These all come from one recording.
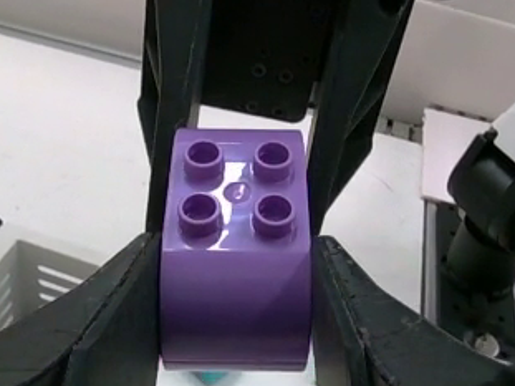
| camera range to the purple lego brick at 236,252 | 5.3 inches |
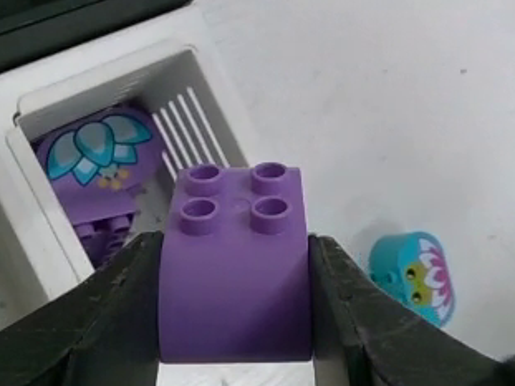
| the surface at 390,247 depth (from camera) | 16.6 inches |
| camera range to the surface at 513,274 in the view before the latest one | 22.7 inches |
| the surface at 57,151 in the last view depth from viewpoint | 11.8 inches |
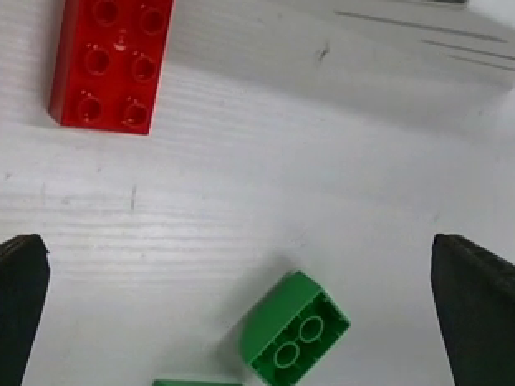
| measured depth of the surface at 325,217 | 12.1 inches |
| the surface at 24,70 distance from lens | 8.7 inches |
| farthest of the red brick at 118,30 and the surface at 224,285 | The surface at 224,285 |
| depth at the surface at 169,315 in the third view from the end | 5.2 inches |
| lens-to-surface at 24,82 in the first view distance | 29.5 inches |
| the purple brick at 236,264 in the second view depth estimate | 5.3 inches |
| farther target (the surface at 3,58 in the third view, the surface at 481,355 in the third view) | The surface at 3,58 in the third view |
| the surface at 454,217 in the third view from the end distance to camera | 26.2 inches |
